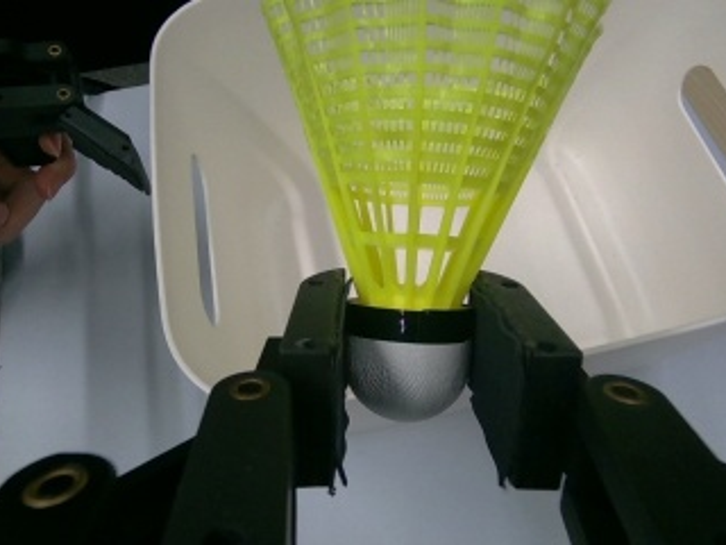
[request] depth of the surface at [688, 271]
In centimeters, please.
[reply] That's 27.1 centimeters.
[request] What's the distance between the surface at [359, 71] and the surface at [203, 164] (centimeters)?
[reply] Roughly 18.8 centimeters.
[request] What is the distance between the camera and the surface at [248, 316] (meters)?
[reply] The depth is 0.249 meters.
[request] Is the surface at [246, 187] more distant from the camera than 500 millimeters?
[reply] Nope.
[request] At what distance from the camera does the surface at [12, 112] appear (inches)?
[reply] Depth: 7.8 inches.
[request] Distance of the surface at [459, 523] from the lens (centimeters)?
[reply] About 26.3 centimeters.
